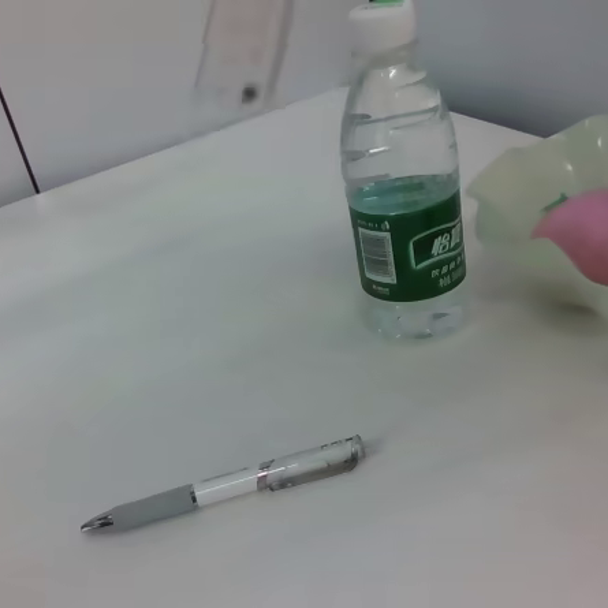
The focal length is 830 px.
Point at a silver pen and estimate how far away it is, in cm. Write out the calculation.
Position in the image: (227, 484)
Endpoints: (81, 530), (365, 449)
Size in pixels = √((365 - 81)² + (530 - 449)²) = 295 px
Physical size ≈ 13.9 cm
Depth = focal length · physical size / size in pixels = 830 · 13.9 / 295 = 39.1 cm
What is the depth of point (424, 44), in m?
0.84
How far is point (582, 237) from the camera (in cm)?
42.7
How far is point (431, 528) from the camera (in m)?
0.35
